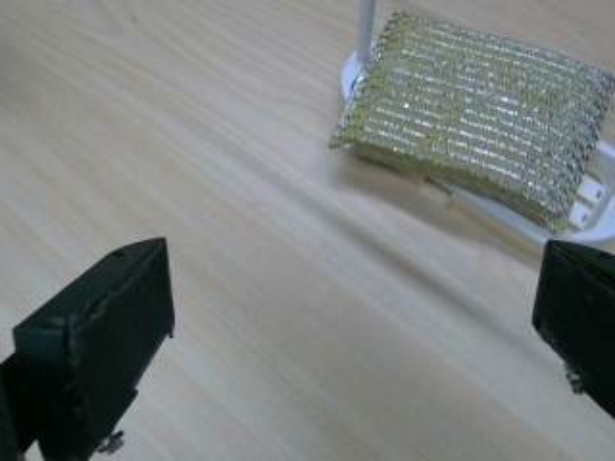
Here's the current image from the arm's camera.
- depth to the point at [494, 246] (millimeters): 220
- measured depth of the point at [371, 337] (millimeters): 205
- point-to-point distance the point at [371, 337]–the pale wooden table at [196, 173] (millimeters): 138
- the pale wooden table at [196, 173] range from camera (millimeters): 251
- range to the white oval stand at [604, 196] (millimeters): 214
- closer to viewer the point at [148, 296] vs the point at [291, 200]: point at [148, 296]
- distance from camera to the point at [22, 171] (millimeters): 259
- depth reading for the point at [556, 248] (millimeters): 85
